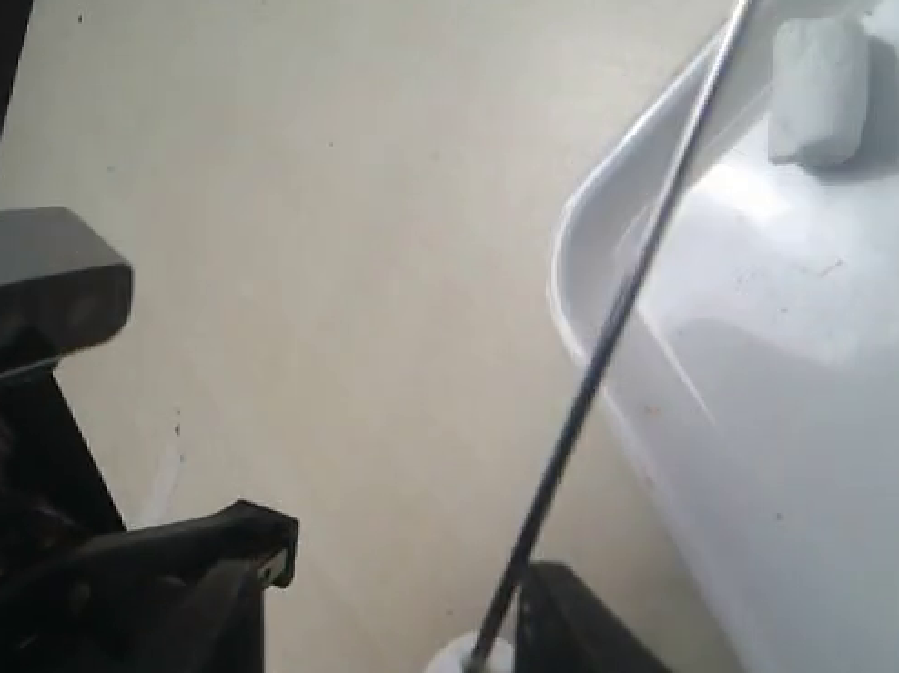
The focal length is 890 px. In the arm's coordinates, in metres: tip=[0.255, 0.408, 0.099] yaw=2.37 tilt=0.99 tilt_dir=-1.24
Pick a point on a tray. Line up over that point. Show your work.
Tray: at (836, 446)
Going straight down, the gripper lands at: (816, 559)
Error right in the image ≈ 0.004 m
Error up in the image ≈ 0.023 m
Image right, in the arm's axes = (cos(yaw), sin(yaw)) = (cos(2.37), sin(2.37)) = (-0.717, 0.697)
Image up, in the arm's axes = (-sin(yaw), cos(yaw)) = (-0.697, -0.717)
Move = error right × image right + error up × image up = 0.004 × (-0.717, 0.697) + 0.023 × (-0.697, -0.717) = (-0.019, -0.014) m
Goal = tip + move = (0.255, 0.408) + (-0.019, -0.014) = (0.236, 0.394) m
Distance to move = √((-0.019)² + (-0.014)²) = 0.024 m
Already lined up (within 0.02 m)? 0.024 ≥ 0.02, so no
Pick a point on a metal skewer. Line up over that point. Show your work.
Metal skewer: at (597, 362)
Going straight down, the gripper lands at: (816, 559)
Error right in the image ≈ -0.049 m
Error up in the image ≈ 0.042 m
Image right, in the arm's axes = (cos(yaw), sin(yaw)) = (cos(2.37), sin(2.37)) = (-0.717, 0.697)
Image up, in the arm's axes = (-sin(yaw), cos(yaw)) = (-0.697, -0.717)
Move = error right × image right + error up × image up = -0.049 × (-0.717, 0.697) + 0.042 × (-0.697, -0.717) = (0.006, -0.064) m
Goal = tip + move = (0.255, 0.408) + (0.006, -0.064) = (0.261, 0.344) m
Distance to move = √(0.006² + (-0.064)²) = 0.064 m
Already lined up (within 0.02 m)? 0.064 ≥ 0.02, so no
